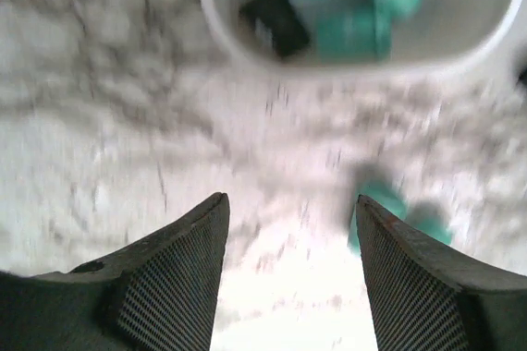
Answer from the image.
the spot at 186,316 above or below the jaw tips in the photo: Below.
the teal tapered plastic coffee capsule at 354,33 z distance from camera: 21.1 cm.
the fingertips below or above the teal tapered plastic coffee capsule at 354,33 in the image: Below.
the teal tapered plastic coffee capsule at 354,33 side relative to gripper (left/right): Right.
